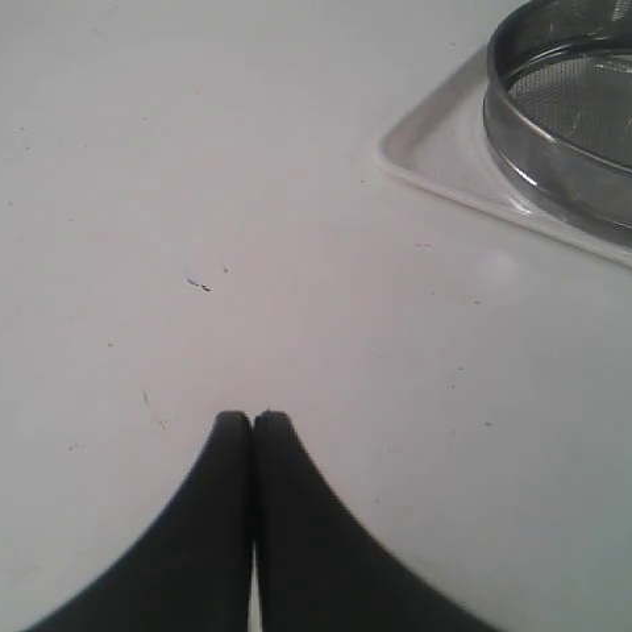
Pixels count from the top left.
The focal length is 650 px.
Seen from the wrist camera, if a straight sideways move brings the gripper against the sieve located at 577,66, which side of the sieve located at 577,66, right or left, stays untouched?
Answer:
Right.
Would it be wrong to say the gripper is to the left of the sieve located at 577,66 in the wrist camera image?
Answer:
No.
